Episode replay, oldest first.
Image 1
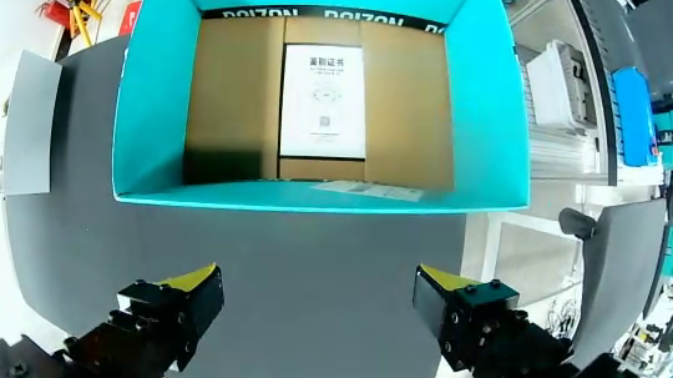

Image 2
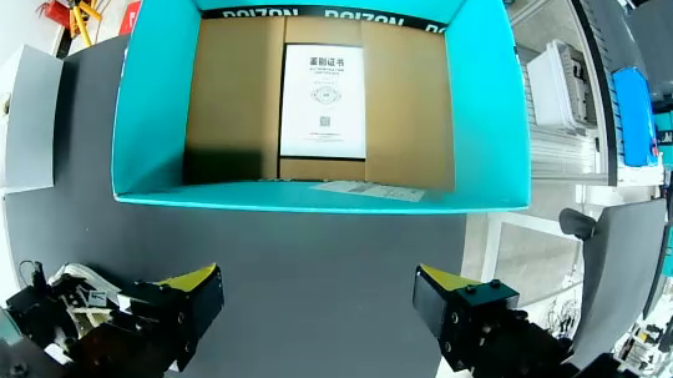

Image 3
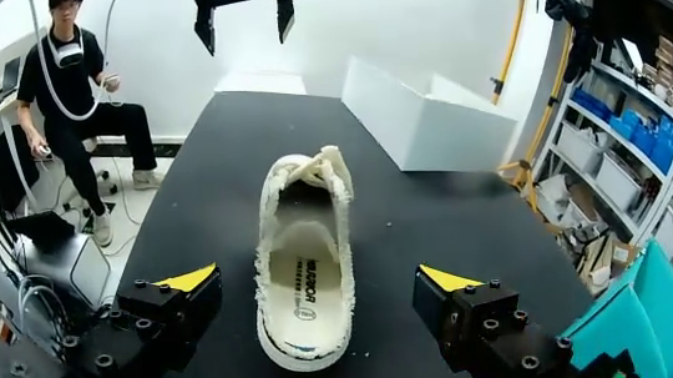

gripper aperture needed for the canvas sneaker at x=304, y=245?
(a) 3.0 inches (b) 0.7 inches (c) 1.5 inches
(a)
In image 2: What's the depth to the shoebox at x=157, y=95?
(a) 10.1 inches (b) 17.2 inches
(a)
